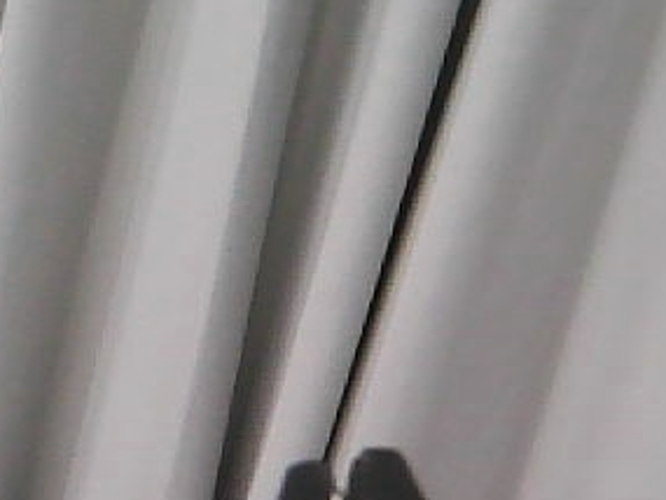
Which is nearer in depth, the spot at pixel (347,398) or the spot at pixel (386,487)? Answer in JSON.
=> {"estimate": "spot at pixel (386,487)"}
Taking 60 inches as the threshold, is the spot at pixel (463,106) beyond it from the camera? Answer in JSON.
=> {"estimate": false}
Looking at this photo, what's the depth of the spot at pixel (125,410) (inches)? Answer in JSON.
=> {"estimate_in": 27.6}
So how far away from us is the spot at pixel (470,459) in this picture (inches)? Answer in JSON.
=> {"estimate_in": 28.1}
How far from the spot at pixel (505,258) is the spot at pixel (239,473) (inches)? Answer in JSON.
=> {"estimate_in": 8.3}
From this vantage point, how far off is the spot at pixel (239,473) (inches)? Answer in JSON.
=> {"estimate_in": 28.1}
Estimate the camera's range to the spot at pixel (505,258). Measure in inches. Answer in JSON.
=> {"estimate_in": 27.1}
